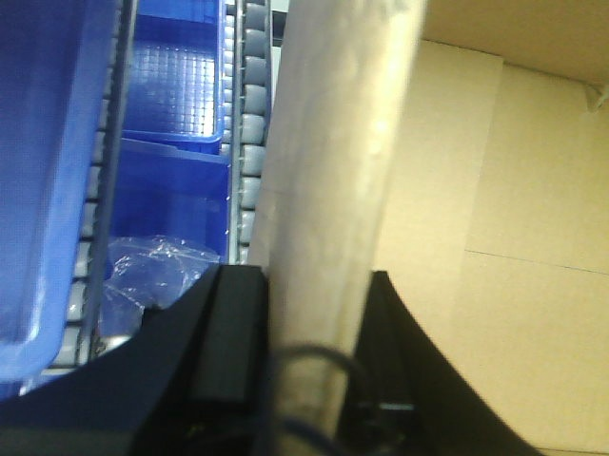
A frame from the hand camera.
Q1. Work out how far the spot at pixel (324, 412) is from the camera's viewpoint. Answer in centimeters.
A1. 7.6 cm.

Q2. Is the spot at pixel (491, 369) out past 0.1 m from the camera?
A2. Yes

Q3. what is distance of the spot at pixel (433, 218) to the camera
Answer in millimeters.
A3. It's roughly 334 mm from the lens.

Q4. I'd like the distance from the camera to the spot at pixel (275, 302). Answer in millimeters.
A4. The depth is 91 mm.

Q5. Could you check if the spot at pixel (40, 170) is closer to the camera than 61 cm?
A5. Yes

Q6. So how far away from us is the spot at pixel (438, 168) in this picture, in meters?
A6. About 0.336 m from the camera.

